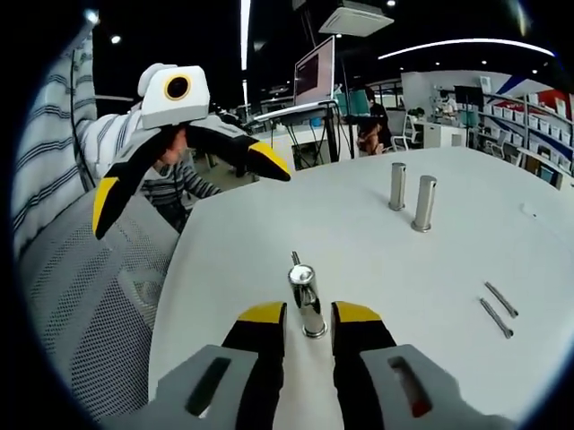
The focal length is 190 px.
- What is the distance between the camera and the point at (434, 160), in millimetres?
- 440 mm
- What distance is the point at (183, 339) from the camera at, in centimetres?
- 11.8 cm
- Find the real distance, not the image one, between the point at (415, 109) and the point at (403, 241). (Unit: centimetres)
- 469.8 cm
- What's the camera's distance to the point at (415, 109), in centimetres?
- 321.1 cm
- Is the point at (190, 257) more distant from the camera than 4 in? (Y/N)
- Y
